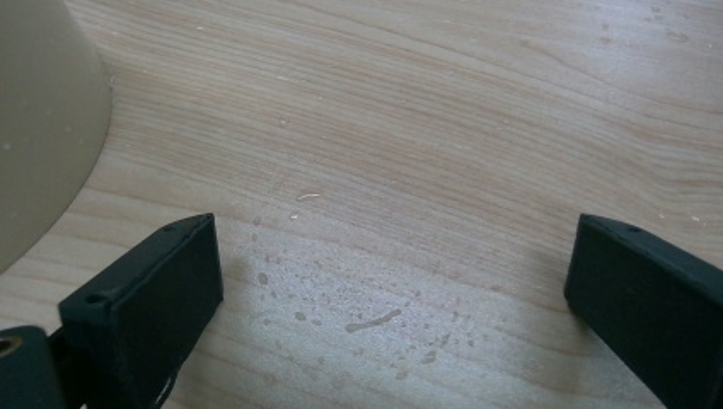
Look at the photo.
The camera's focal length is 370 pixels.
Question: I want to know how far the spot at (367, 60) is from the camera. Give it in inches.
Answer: 5.4in from the camera.

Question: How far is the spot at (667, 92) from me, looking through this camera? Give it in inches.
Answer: I'd estimate 5.1in.

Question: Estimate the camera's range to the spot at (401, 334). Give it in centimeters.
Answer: Maybe 9.4cm.

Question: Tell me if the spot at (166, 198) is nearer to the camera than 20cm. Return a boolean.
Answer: True

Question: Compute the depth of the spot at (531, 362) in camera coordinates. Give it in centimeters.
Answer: 9.1cm.

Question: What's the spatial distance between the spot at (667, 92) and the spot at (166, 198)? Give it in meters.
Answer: About 0.172m, straight-line.

